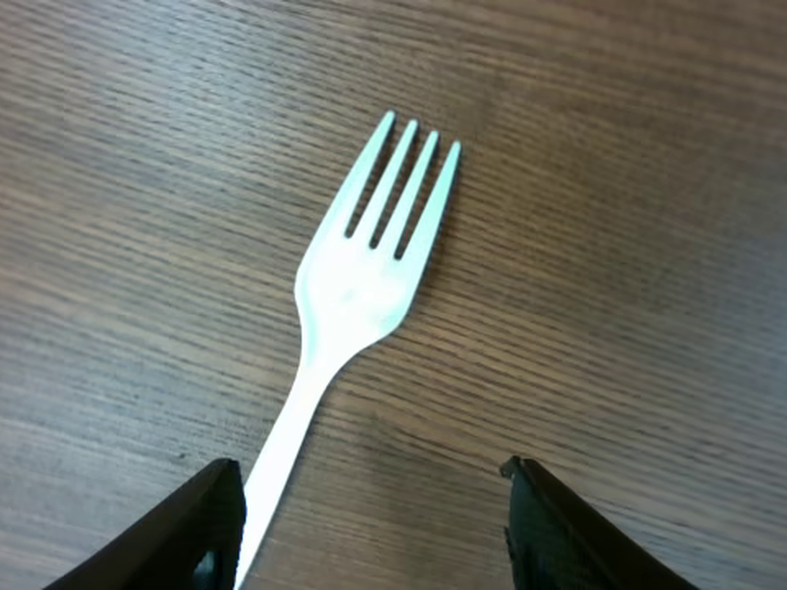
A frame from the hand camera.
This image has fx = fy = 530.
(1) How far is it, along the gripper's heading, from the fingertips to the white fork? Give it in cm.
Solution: 5.1 centimetres.
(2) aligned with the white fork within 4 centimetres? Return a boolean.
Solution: True
